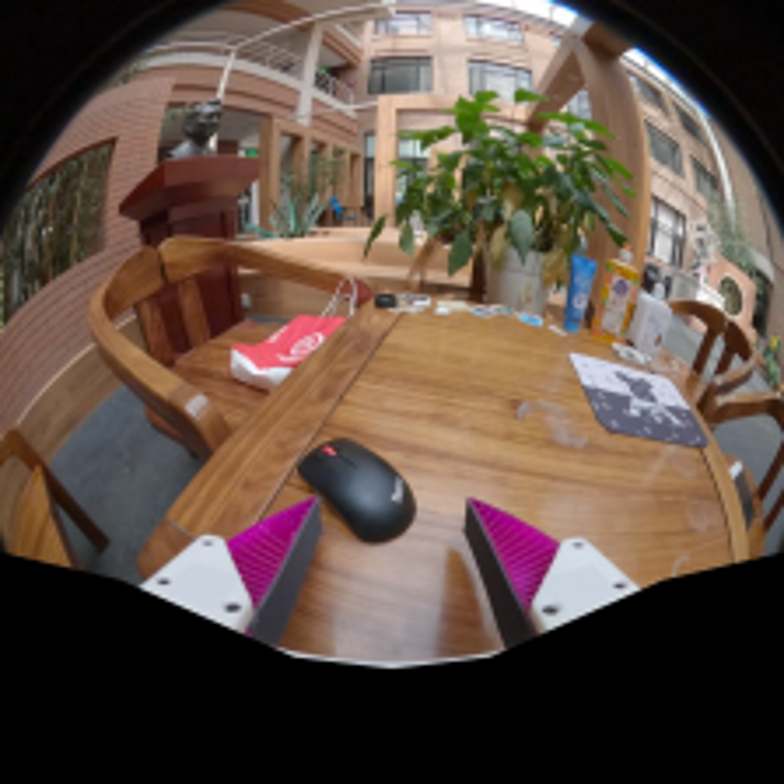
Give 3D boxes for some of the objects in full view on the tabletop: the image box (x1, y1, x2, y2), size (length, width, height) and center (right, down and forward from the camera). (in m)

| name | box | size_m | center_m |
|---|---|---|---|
| black computer mouse | [298, 438, 416, 542] | [0.093, 0.051, 0.025] | [-0.026, 0.072, 0.220] |

